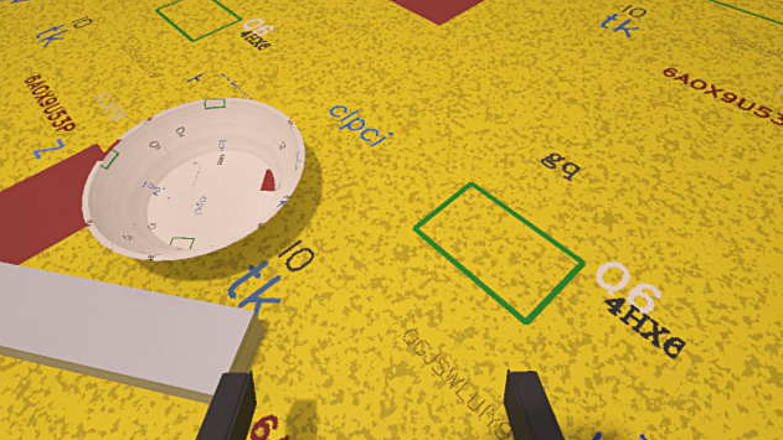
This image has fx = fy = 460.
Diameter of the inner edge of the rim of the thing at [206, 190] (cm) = 8.4
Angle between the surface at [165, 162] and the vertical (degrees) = 39
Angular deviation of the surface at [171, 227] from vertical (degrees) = 90
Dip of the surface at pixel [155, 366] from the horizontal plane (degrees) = 0
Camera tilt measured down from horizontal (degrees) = 54
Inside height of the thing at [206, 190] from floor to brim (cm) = 1.9
